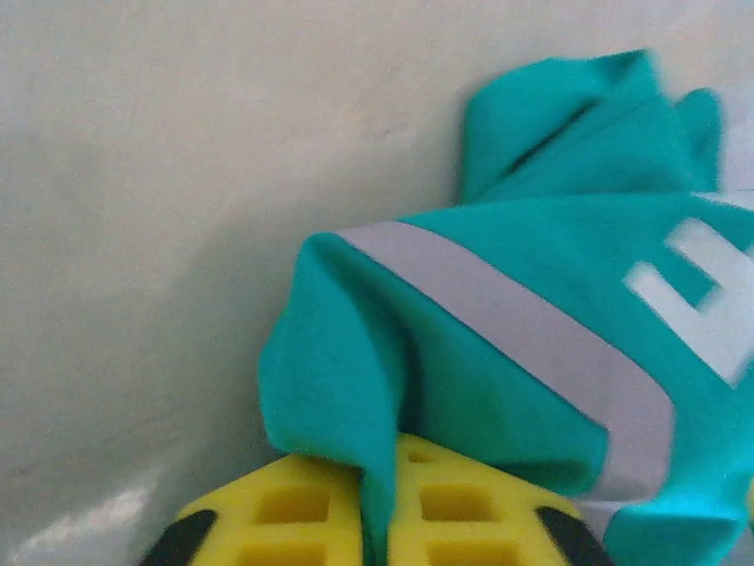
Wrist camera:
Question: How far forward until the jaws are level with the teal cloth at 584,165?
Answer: 5.1 cm

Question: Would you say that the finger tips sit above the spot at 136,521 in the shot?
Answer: yes

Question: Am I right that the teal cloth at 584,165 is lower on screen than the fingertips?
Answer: no

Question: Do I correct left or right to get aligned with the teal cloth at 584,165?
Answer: right

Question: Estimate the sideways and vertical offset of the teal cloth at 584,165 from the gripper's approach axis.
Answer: right by 5.4 cm; up by 4.8 cm

